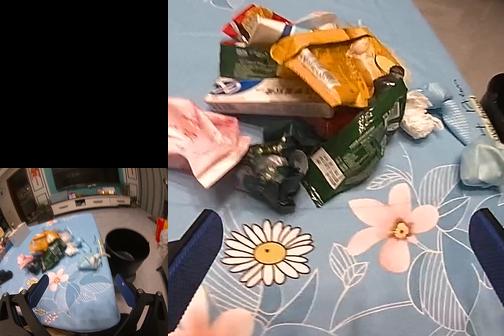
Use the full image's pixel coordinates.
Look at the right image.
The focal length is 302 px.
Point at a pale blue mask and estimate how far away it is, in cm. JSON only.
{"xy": [487, 163], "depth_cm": 29.5}
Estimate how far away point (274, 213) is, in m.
0.252
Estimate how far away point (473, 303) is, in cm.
22.6
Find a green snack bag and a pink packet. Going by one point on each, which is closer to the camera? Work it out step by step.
Green snack bag: pixel (357, 146), depth ≈ 26.9 cm
Pink packet: pixel (183, 136), depth ≈ 23.3 cm
Comparison: 23.3 < 26.9
Closer: pink packet
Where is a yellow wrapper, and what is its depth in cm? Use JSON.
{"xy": [337, 63], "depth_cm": 26.9}
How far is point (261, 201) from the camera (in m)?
0.256
